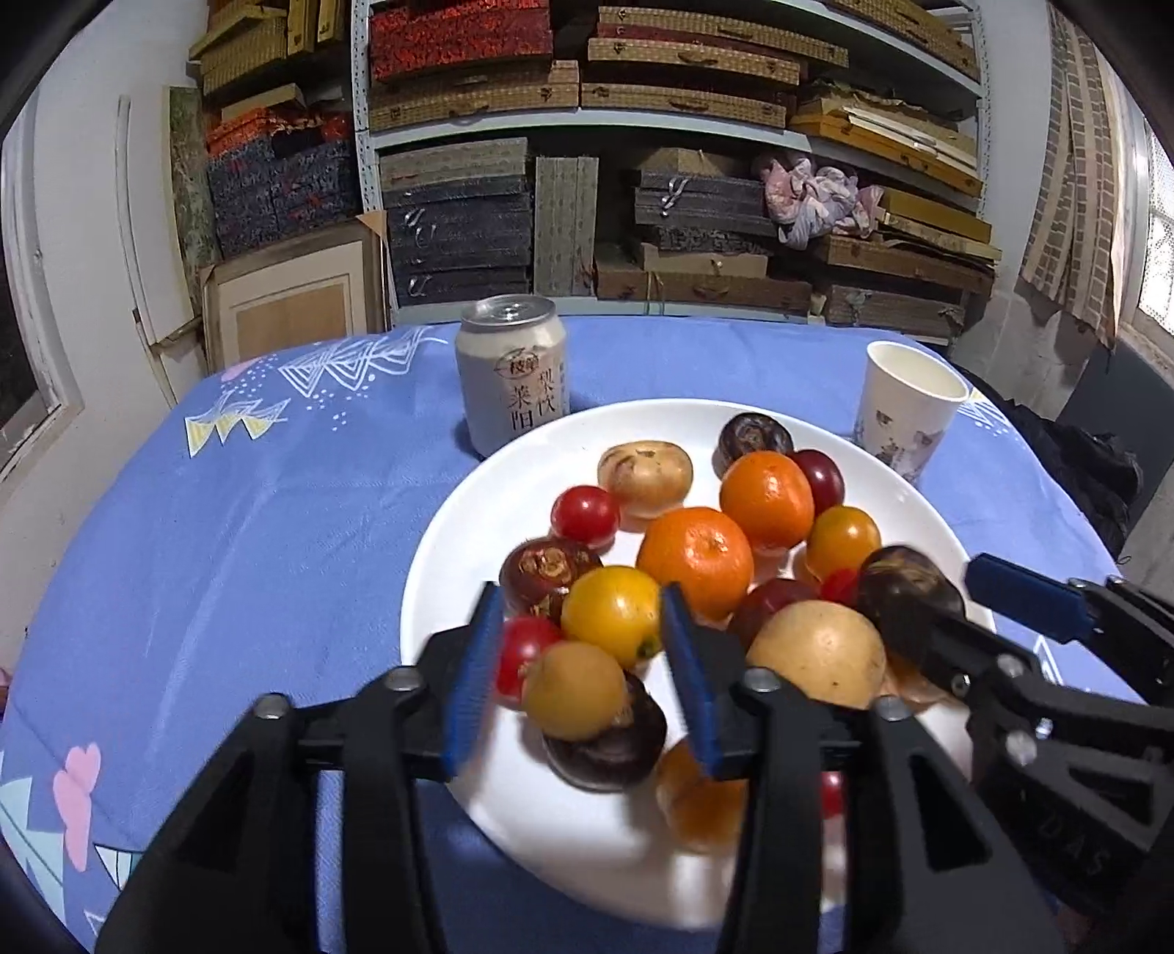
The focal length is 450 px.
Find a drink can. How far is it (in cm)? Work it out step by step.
Position in the image: (512, 373)
Endpoints: (460, 381), (565, 365)
Apparent size = √((565 − 460)² + (381 − 365)²) = 106 px
Real size ≈ 5.9 cm
Distance = focal length × real size ÷ apparent size = 450 × 5.9 ÷ 106 = 25.0 cm
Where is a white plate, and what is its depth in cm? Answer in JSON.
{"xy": [456, 558], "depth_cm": 17.9}
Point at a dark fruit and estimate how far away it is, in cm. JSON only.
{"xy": [613, 748], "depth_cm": 11.8}
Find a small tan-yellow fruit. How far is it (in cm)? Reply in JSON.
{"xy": [573, 690], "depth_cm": 11.1}
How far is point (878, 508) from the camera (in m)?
0.20
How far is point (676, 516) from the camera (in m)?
0.17
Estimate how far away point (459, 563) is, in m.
0.18
